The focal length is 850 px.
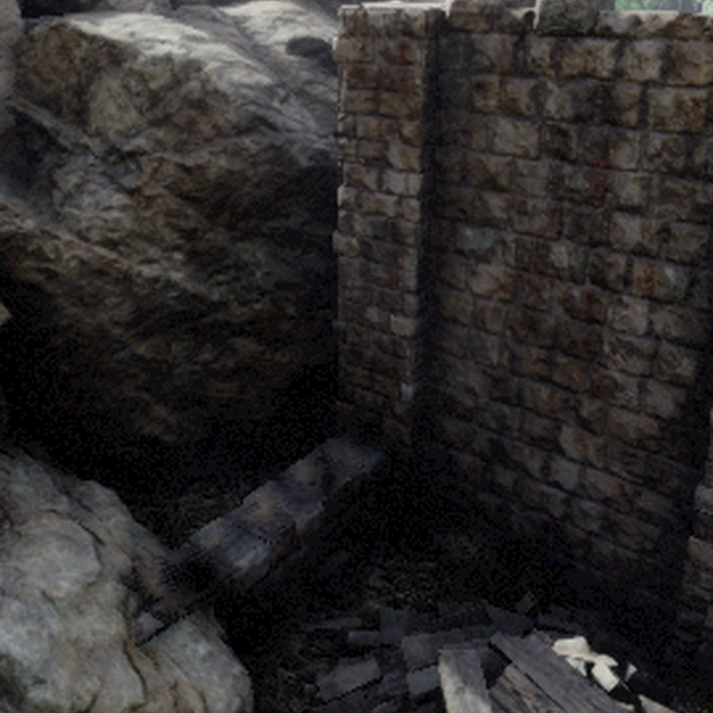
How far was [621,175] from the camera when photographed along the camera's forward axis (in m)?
9.47

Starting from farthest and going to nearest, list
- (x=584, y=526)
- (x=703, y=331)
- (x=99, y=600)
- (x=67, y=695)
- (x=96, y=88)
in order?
(x=96, y=88)
(x=584, y=526)
(x=703, y=331)
(x=99, y=600)
(x=67, y=695)

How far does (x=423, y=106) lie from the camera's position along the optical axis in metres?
10.2

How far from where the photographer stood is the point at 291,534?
10724mm

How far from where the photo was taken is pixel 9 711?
7.54 m

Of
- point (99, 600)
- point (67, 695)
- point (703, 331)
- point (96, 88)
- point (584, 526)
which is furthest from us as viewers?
point (96, 88)

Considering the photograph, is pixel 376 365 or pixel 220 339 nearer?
pixel 376 365

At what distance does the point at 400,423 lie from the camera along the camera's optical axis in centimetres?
1230

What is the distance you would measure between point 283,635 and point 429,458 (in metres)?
3.30

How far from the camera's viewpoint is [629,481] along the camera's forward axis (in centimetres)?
1089

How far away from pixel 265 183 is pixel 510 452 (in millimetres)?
5212

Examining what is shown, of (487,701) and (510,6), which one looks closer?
(487,701)

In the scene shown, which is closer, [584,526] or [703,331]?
[703,331]

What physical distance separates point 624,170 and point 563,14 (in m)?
1.84

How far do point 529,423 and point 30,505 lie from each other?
6452 mm

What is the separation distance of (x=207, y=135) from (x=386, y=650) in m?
7.43

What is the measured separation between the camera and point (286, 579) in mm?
10902

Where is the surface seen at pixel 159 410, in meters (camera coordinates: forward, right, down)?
(13.31, -3.13, 0.79)

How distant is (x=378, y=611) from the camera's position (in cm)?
1093

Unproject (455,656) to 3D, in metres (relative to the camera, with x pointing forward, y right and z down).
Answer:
(8.41, 0.87, 2.71)

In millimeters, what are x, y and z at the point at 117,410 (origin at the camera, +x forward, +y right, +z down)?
(13208, -3781, 791)

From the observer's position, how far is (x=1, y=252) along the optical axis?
466 inches

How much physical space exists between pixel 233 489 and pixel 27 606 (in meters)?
5.32
